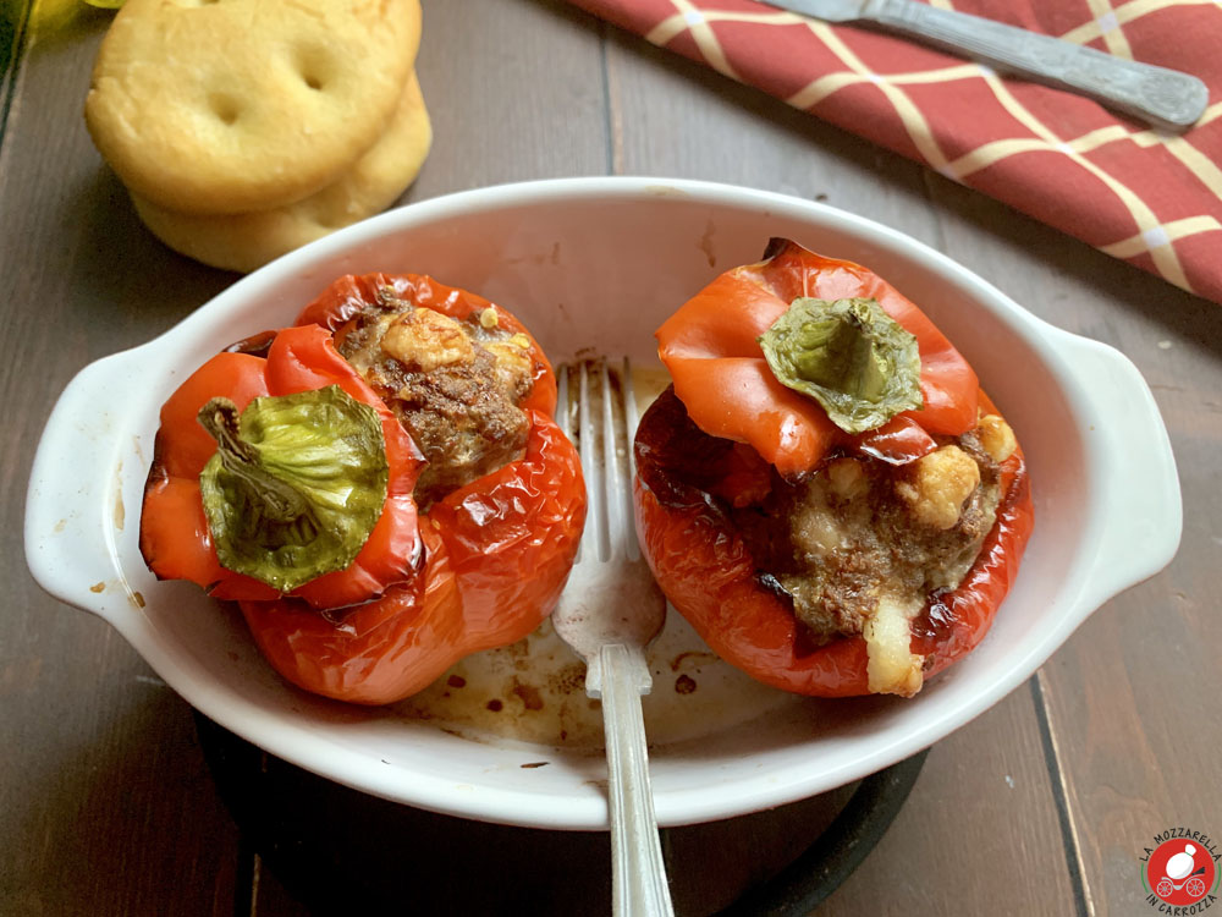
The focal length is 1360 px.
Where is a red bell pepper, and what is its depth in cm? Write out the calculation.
Position in the image: (796, 450)
Edge pixels: (719, 278), (865, 692)
Size in pixels = sqrt((865 - 719)**2 + (692 - 278)**2) = 439 px
Physical size ~ 9.7 cm
Depth = focal length * physical size / size in pixels = 1360 * 9.7 / 439 = 30.1 cm
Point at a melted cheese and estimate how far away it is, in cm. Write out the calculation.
Position in the image: (892, 648)
Edge pixels: (889, 596), (895, 693)
Size in pixels = sqrt((895 - 889)**2 + (693 - 596)**2) = 97 px
Physical size ~ 2.1 cm
Depth = focal length * physical size / size in pixels = 1360 * 2.1 / 97 = 29.4 cm
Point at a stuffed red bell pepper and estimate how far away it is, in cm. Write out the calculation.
Position in the image: (826, 482)
Edge pixels: (742, 269), (911, 695)
Size in pixels = sqrt((911 - 742)**2 + (695 - 269)**2) = 458 px
Physical size ~ 10.0 cm
Depth = focal length * physical size / size in pixels = 1360 * 10.0 / 458 = 29.7 cm
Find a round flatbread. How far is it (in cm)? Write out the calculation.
Position in the image: (308, 213)
Edge pixels: (181, 252), (430, 142)
Size in pixels = sqrt((430 - 181)**2 + (252 - 142)**2) = 272 px
Physical size ~ 7.8 cm
Depth = focal length * physical size / size in pixels = 1360 * 7.8 / 272 = 39.0 cm
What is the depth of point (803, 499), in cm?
29.5
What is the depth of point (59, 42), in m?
0.43
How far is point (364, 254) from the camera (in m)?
0.33
